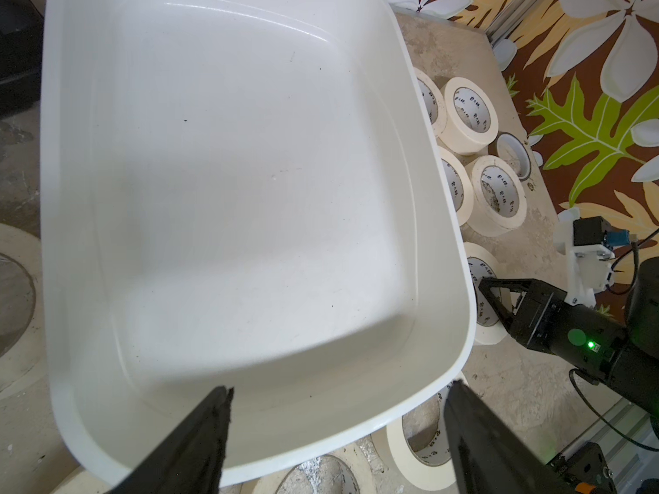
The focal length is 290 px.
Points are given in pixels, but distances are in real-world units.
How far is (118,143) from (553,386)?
0.62 metres

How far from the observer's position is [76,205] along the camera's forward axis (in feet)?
0.67

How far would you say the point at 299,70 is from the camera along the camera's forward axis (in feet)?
1.27

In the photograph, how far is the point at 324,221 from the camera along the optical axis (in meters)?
0.34

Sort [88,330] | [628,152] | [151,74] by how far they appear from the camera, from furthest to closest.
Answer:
1. [628,152]
2. [151,74]
3. [88,330]

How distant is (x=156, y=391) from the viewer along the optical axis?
0.25 m

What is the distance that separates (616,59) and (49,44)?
0.78 meters

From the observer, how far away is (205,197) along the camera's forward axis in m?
0.30

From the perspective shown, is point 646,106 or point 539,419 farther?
point 646,106

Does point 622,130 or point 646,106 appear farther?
point 622,130

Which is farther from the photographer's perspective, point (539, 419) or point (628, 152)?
point (628, 152)

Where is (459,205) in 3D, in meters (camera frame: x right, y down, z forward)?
(0.181, -0.054, 0.396)

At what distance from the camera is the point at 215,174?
12.32 inches

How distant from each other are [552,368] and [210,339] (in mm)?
484

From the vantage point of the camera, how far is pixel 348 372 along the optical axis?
300 millimetres

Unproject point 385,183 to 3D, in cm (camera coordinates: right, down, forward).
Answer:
(7.5, -8.0, 38.2)

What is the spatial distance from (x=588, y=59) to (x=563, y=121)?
0.344 feet

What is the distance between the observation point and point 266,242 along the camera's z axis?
314mm

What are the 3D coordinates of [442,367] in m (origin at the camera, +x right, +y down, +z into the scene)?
(0.102, 0.101, 0.261)

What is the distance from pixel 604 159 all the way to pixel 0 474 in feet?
2.80

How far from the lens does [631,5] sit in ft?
1.49

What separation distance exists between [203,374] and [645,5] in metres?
0.81

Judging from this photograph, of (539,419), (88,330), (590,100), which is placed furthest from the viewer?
(590,100)
